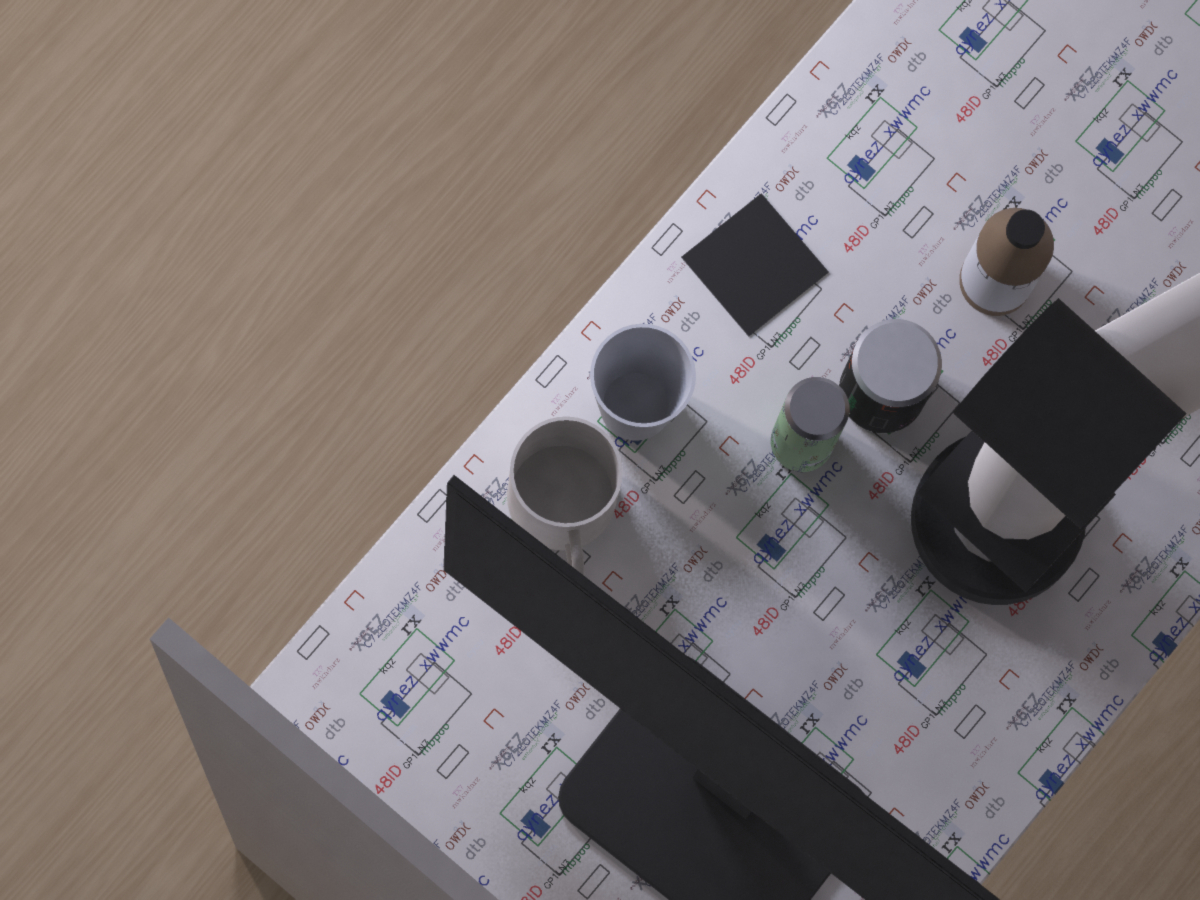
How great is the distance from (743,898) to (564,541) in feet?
1.074

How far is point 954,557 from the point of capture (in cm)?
322.6

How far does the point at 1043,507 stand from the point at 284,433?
4.580 feet

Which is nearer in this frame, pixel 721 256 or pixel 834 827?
pixel 834 827

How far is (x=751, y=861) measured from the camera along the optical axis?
3.191m

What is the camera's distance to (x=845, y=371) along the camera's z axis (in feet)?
10.612

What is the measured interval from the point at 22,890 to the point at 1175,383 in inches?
67.57

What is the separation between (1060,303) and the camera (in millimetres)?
2685

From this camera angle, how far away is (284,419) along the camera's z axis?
412.4 centimetres

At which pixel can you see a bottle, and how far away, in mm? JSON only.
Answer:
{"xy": [1006, 261], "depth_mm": 3176}

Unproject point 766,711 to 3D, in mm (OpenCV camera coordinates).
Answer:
(138, 217, 3227)

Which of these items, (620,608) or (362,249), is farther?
(362,249)

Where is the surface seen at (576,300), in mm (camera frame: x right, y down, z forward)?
(-25, -160, 4165)

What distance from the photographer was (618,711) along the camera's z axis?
10.541 ft

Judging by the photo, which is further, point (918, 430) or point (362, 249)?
point (362, 249)

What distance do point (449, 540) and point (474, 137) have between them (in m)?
1.299

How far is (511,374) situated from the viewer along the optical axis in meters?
4.145

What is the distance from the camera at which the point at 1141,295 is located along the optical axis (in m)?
3.317
